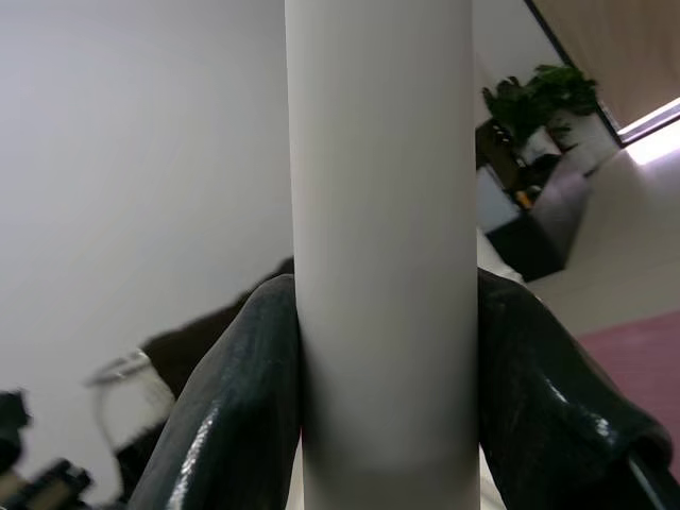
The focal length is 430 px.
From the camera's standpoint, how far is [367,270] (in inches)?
2.66

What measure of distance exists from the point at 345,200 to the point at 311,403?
0.035 metres

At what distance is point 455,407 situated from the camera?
0.236ft

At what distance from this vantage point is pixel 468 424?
0.241 ft

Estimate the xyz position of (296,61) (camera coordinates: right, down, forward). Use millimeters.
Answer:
(-7, -33, 73)

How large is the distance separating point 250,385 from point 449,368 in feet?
0.108

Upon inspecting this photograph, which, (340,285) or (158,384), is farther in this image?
(158,384)

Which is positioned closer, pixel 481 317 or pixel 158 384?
pixel 481 317

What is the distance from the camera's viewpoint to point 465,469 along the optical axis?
75mm

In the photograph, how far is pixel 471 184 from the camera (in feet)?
0.237

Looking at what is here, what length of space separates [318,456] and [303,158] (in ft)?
0.170

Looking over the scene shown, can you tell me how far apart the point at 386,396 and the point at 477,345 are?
0.018 m

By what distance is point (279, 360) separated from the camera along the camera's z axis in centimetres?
6.4

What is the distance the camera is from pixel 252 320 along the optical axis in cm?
7.0

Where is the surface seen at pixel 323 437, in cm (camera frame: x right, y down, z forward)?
(-0.3, 3.2, 7.4)

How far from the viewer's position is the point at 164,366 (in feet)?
2.718

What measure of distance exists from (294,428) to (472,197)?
1.89 inches

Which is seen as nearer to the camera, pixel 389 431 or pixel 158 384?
pixel 389 431

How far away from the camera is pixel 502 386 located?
0.068 metres

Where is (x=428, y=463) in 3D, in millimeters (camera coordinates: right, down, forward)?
(15, 35, 71)
